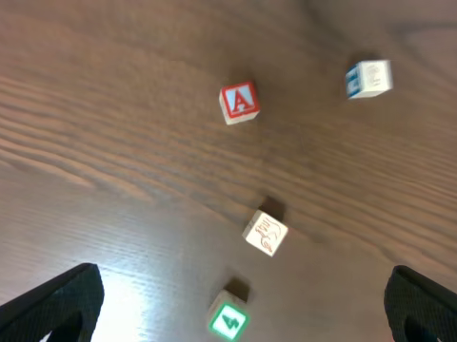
<question>If the camera photo were rotated 180 degrees, which side of the cube seen at (240,104) would the block seen at (368,75) appear on: right or left?
(A) right (B) left</question>
<answer>B</answer>
<question>If I poke the left side of the cube seen at (240,104), as seen in the image, does it move closer to the block seen at (368,75)?
(A) no (B) yes</question>
<answer>B</answer>
